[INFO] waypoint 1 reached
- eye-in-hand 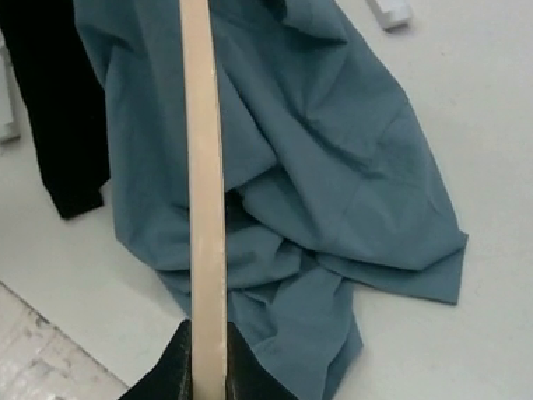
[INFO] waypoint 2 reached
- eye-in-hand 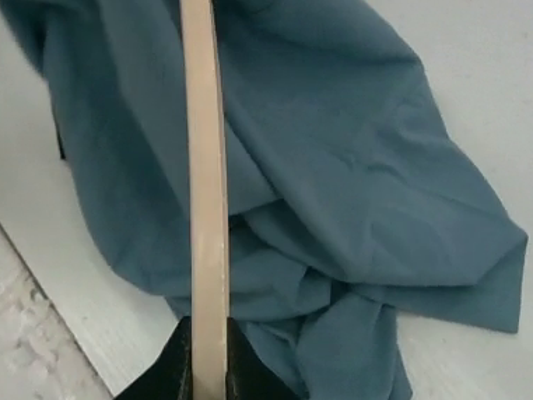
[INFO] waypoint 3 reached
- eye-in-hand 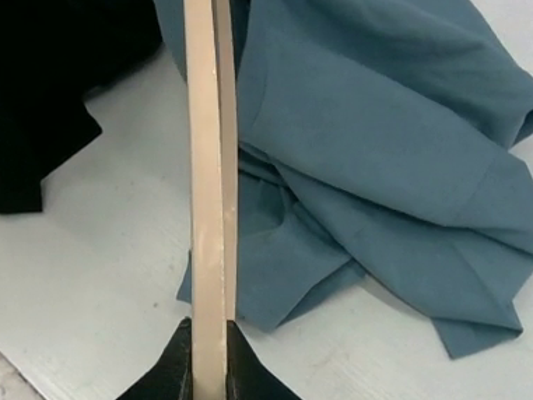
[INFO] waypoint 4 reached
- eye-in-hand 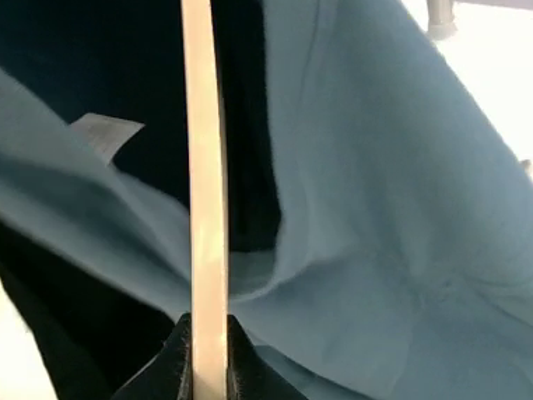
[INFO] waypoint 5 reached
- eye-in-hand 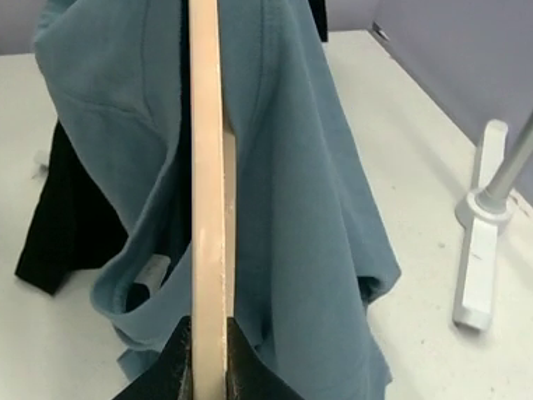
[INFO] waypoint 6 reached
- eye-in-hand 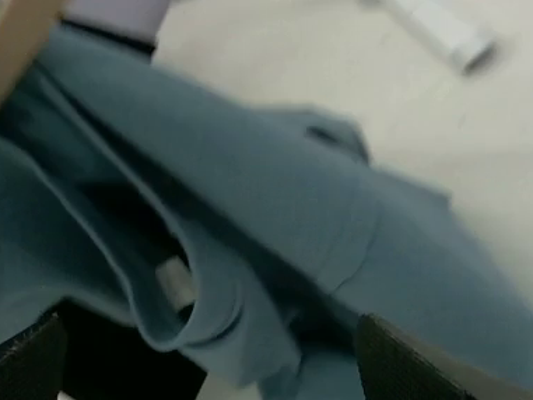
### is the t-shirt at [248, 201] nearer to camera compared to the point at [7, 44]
no

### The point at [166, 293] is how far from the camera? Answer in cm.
25.2 cm

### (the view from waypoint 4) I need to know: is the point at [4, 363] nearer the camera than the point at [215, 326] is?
no

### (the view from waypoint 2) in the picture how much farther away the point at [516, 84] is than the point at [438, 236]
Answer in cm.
9.5 cm

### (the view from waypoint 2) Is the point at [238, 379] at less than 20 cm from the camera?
yes

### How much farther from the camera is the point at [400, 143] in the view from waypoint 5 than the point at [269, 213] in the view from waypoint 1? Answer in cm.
31.5 cm

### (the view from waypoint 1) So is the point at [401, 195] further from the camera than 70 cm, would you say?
no

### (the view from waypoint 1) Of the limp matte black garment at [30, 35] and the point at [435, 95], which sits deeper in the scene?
the point at [435, 95]

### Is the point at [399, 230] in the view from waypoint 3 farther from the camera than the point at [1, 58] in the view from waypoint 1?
no

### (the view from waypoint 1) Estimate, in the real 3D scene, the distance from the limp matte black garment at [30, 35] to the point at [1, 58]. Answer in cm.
28.3 cm

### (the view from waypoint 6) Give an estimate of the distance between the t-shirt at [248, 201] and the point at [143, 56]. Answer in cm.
64.7 cm

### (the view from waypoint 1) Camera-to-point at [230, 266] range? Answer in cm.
45.6 cm

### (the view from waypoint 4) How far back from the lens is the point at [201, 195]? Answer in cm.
11.7 cm

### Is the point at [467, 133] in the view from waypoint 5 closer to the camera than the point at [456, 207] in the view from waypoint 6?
no

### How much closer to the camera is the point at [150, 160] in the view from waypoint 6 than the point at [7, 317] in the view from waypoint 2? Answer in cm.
20.3 cm

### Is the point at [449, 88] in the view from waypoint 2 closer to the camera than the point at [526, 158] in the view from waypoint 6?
no

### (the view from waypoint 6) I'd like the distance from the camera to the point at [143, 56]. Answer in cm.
81.5 cm

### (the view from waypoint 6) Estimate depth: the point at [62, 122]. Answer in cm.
21.3 cm

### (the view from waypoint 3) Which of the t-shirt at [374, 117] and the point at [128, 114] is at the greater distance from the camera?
the point at [128, 114]

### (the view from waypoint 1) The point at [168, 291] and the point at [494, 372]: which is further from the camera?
the point at [168, 291]

